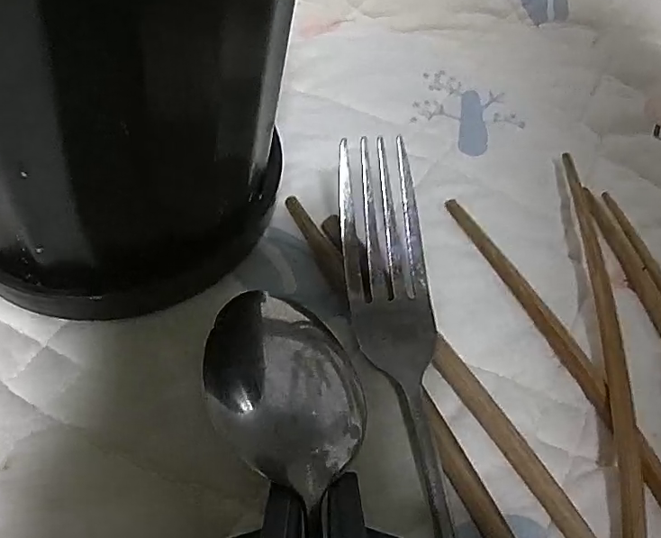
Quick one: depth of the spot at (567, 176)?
Around 9.0 inches
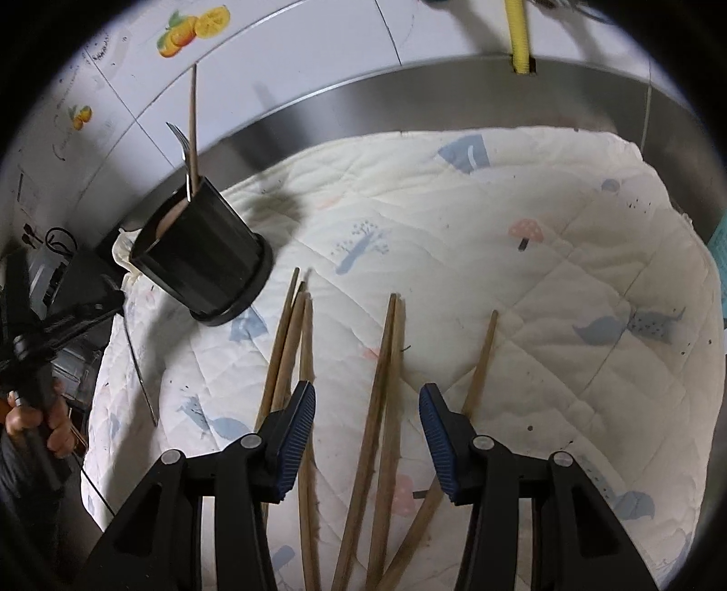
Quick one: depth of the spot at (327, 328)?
Around 8.1 inches
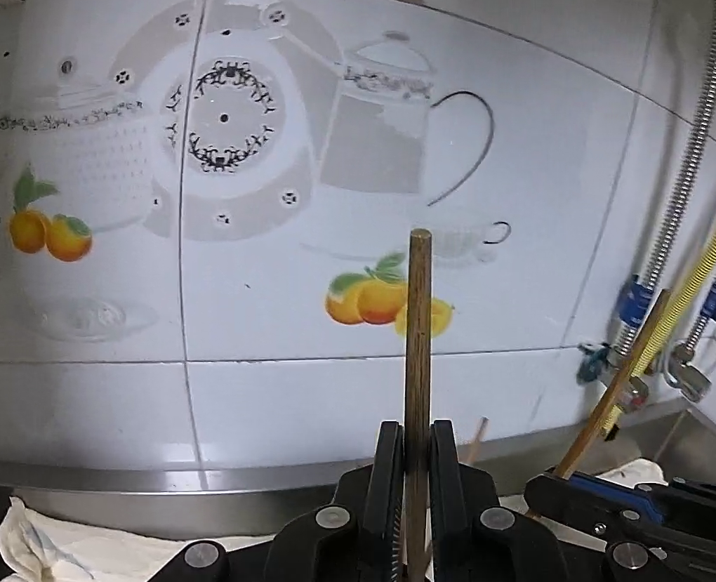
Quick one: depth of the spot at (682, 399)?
Around 20.1 inches
